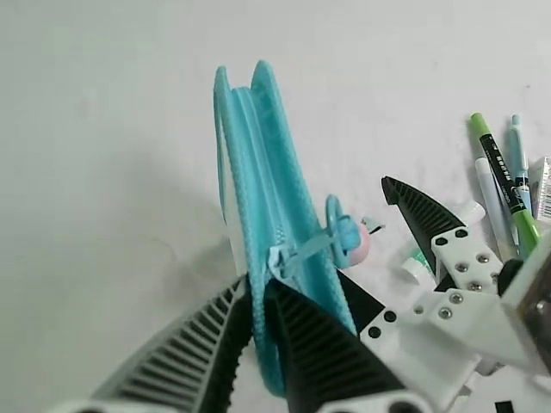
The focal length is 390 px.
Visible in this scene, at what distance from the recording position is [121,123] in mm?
376

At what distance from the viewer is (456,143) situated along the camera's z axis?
13.95 inches

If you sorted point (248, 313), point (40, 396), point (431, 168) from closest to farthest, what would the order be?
point (248, 313), point (40, 396), point (431, 168)

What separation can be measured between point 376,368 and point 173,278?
259mm

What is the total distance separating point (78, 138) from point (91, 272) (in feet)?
0.436

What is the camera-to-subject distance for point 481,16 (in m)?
0.397

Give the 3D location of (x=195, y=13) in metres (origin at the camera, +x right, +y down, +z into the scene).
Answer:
(-0.086, -0.210, 0.422)

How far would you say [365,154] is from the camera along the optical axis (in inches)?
14.02

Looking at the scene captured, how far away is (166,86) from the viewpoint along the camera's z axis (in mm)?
390

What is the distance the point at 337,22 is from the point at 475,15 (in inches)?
5.52

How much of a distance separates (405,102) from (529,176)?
4.92 inches

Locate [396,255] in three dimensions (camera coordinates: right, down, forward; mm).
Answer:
(101, 41, 325)

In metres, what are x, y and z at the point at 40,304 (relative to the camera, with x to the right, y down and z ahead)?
(-0.192, 0.079, 0.319)

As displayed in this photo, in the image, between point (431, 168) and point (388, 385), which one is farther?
point (431, 168)

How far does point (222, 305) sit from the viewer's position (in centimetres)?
11.4

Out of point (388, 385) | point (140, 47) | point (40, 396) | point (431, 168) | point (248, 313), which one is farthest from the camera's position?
point (140, 47)

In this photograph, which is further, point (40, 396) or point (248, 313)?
point (40, 396)

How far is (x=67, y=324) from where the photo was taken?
1.025ft

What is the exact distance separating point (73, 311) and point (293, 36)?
330 millimetres

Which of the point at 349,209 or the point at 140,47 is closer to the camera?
the point at 349,209

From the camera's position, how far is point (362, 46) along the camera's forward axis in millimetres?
395

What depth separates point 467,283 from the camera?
0.177 meters

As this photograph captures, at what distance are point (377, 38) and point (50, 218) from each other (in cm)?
35.7
